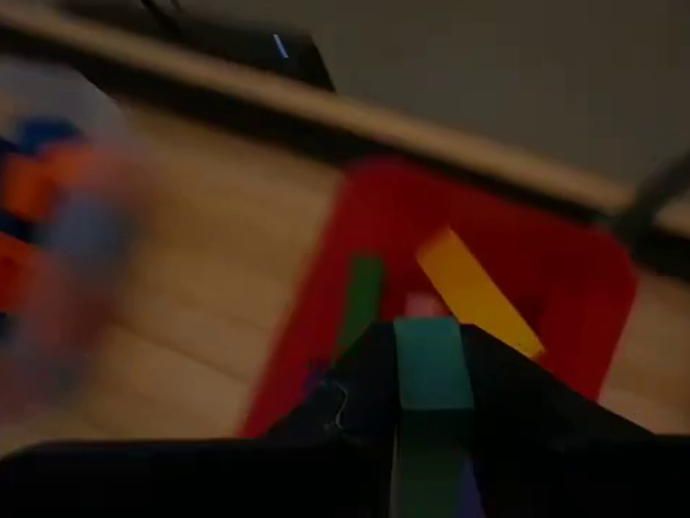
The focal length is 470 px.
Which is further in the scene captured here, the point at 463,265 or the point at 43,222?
the point at 43,222

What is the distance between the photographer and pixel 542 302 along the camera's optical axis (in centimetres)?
23.2

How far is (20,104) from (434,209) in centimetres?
29.7

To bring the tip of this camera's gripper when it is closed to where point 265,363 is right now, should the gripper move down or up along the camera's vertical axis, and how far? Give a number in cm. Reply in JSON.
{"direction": "down", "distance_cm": 3.9}

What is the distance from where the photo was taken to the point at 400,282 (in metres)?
0.247

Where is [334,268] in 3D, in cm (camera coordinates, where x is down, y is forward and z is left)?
(0.4, 21.7, 0.4)

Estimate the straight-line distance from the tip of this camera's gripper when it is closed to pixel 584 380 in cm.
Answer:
11.0

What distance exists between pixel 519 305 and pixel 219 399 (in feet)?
0.562

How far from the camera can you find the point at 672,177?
0.229 metres

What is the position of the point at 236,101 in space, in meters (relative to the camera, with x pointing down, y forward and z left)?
(-0.093, 0.285, 0.064)

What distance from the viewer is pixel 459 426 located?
8.3 centimetres

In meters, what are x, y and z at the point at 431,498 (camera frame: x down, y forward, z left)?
(0.050, 0.095, -0.018)

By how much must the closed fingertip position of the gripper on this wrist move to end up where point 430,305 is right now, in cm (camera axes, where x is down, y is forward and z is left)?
(0.3, 11.7, -2.2)

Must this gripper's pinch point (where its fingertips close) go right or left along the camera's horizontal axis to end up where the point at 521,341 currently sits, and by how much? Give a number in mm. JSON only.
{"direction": "right", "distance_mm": 58}

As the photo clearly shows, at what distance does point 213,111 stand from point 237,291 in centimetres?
11.0

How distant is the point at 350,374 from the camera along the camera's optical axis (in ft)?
0.256

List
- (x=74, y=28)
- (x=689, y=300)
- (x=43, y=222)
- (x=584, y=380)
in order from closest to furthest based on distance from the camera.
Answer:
(x=584, y=380) < (x=689, y=300) < (x=43, y=222) < (x=74, y=28)

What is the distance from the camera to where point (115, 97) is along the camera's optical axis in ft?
1.036

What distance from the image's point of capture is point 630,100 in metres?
0.909

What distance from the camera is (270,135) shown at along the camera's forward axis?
0.279m

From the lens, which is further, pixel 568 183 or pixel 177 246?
pixel 177 246

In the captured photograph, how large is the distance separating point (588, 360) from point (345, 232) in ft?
0.385

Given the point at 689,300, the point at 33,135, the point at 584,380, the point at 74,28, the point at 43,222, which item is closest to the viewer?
the point at 584,380

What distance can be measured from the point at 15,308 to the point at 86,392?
2.39 inches

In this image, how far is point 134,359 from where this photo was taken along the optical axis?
28.2 cm

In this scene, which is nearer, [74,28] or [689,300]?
[689,300]

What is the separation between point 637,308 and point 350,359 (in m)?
0.202
